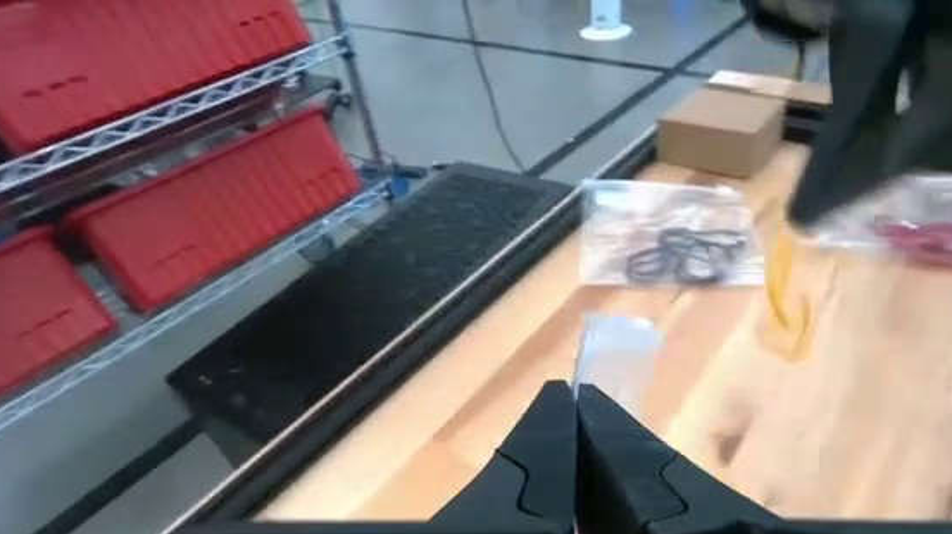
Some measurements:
Give me the range from the camera to the small brown cardboard box at pixel (720,131). Answer in a sentence.

The distance from the camera to the small brown cardboard box at pixel (720,131) is 583mm.

Quick check: width of the small brown cardboard box at pixel (720,131)? Answer in a sentence.

The real width of the small brown cardboard box at pixel (720,131) is roughly 137mm.

